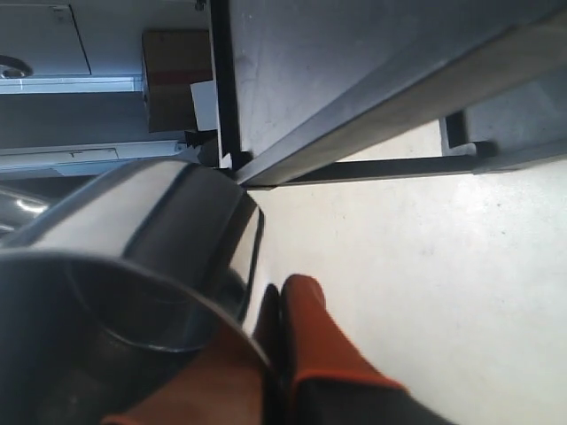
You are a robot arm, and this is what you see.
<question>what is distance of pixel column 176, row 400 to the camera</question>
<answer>~2.5 inches</answer>
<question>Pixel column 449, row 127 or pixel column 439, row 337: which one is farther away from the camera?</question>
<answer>Pixel column 439, row 337</answer>
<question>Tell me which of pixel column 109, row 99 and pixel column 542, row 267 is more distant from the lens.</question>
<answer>Pixel column 109, row 99</answer>
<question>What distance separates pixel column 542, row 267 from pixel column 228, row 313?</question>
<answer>~9.1 inches</answer>
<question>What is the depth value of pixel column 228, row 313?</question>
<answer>~3.5 inches</answer>
